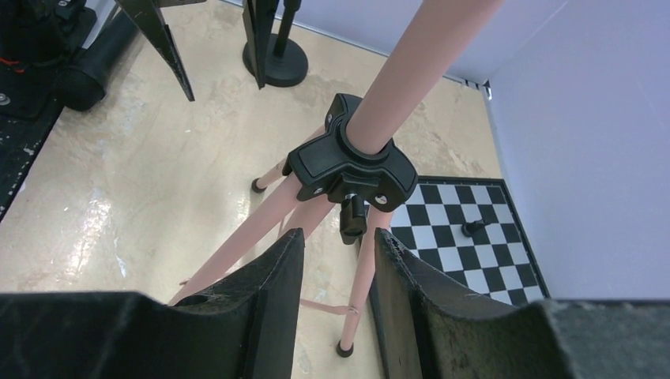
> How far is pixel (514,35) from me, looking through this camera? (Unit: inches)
Around 28.0 inches
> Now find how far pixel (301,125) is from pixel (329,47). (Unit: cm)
Around 20.6 centimeters
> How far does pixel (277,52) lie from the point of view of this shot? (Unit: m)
Around 0.560 meters
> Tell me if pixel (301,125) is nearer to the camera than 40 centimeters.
No
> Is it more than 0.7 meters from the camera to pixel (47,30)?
No
